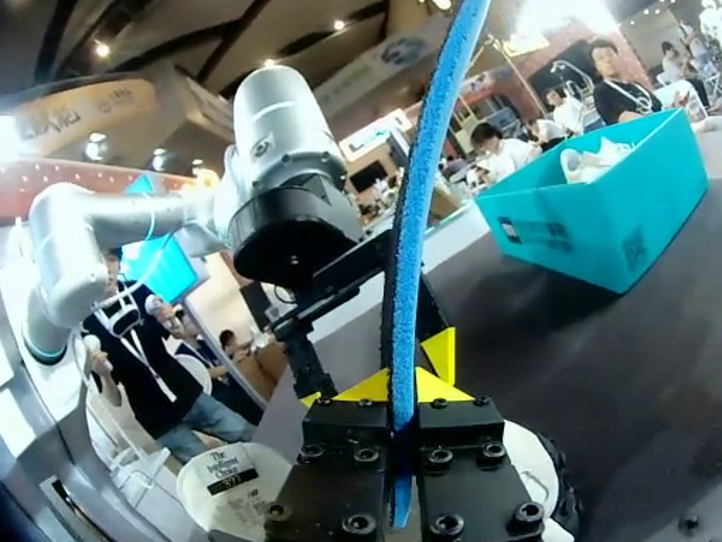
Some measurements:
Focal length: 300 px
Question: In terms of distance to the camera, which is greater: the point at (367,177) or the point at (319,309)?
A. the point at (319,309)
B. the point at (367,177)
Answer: B.

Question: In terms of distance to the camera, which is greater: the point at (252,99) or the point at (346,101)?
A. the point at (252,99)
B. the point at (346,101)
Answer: B.

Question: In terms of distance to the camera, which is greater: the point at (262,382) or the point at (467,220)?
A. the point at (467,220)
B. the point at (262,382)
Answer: B.

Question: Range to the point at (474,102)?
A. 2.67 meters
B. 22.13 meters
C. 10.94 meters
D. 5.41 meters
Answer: D.

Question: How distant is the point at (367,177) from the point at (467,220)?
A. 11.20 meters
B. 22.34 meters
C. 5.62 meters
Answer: C.

